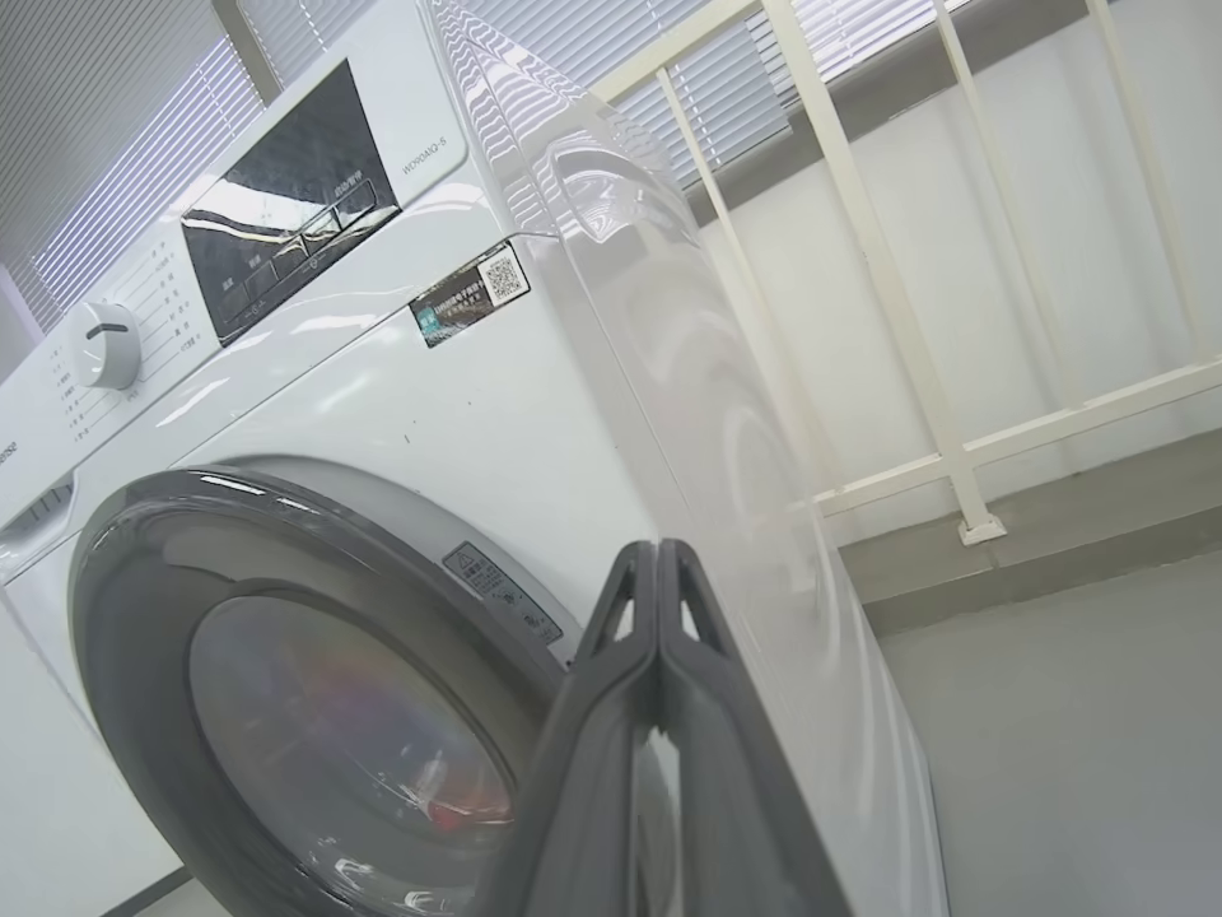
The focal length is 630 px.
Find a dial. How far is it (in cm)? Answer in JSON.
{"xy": [103, 329], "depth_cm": 36.8}
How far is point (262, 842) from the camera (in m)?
0.526
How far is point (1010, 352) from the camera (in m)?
1.126
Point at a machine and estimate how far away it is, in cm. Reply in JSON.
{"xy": [391, 390], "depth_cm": 32.8}
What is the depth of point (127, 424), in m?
0.398
